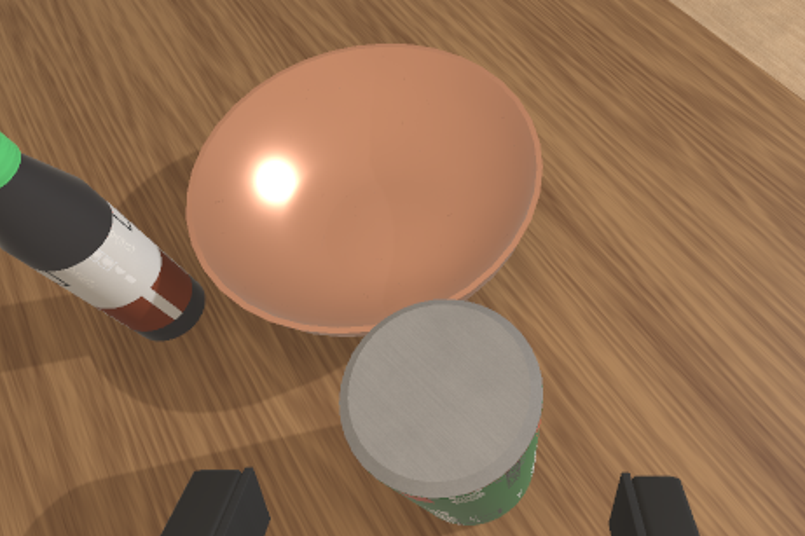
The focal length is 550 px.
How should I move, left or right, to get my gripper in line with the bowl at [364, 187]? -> That's left.
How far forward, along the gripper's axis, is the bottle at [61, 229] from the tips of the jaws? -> It's 12.4cm.
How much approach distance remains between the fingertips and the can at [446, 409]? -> 3.4cm from the fingertips.
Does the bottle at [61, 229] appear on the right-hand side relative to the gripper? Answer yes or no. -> no
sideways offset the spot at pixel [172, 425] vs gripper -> I'd say 15.9cm to the left.
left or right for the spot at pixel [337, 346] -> Left, I think.
